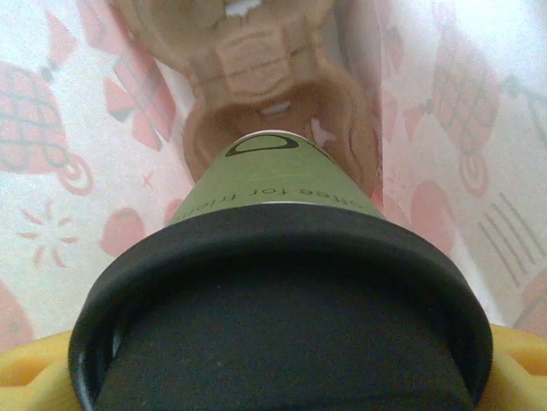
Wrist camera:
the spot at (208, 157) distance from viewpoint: 0.16 m
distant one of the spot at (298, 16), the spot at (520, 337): The spot at (298, 16)
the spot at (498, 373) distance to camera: 0.06 m
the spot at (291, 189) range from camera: 0.07 m
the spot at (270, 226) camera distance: 0.05 m
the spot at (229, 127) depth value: 0.15 m
